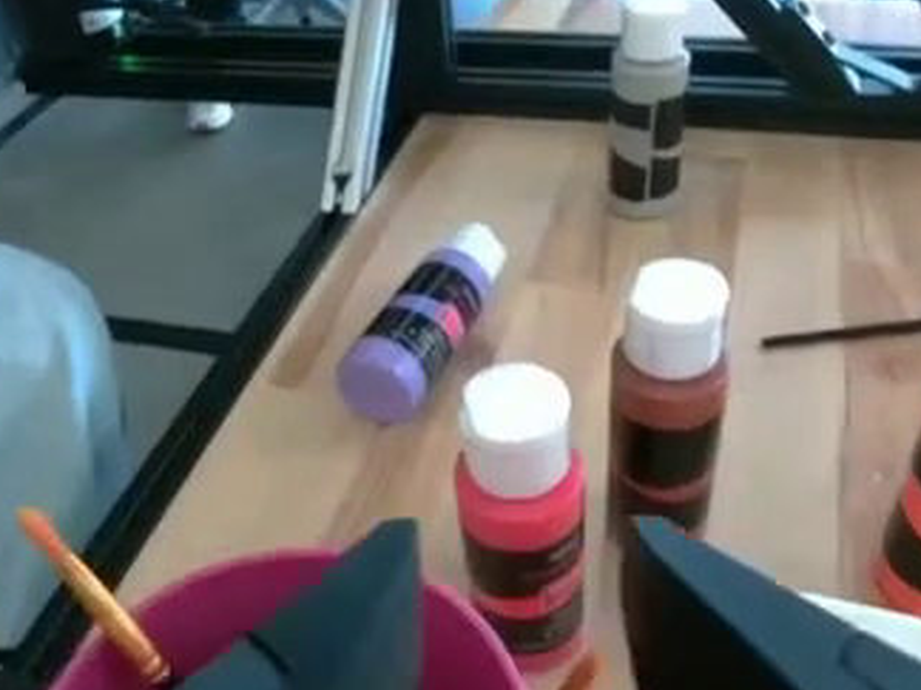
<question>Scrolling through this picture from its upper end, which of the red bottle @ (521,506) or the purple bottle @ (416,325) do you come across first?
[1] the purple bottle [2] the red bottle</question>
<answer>[1]</answer>
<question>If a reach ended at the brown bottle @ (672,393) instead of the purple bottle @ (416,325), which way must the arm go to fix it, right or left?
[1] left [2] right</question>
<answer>[1]</answer>
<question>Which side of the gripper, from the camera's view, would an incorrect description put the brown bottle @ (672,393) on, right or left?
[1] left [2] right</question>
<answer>[1]</answer>
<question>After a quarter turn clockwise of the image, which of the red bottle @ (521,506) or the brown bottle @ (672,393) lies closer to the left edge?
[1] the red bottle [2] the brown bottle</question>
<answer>[1]</answer>
